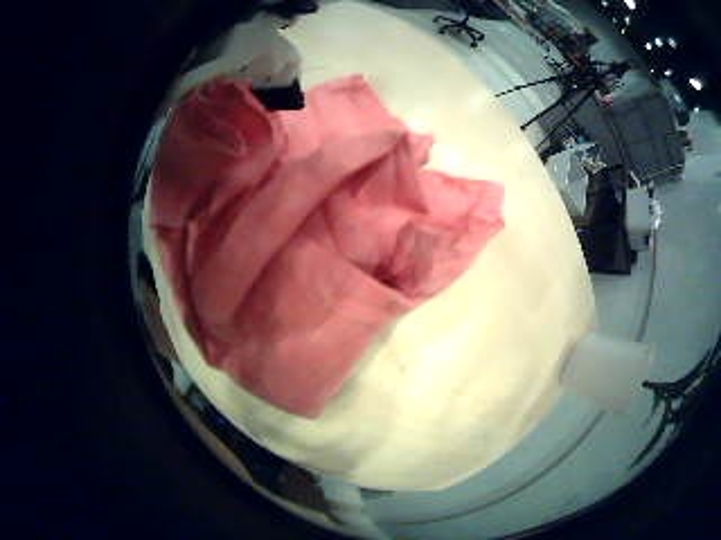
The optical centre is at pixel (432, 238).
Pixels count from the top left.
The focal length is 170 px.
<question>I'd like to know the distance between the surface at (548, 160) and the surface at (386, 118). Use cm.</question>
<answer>roughly 141.8 cm</answer>
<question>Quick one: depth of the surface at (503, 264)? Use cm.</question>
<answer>roughly 20.0 cm</answer>
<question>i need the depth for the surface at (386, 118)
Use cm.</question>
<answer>roughly 14.5 cm</answer>
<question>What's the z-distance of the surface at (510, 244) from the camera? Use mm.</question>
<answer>roughly 204 mm</answer>
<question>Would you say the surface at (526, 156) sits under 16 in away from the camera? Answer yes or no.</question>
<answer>yes</answer>
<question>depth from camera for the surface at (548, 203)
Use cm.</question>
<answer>roughly 24.0 cm</answer>
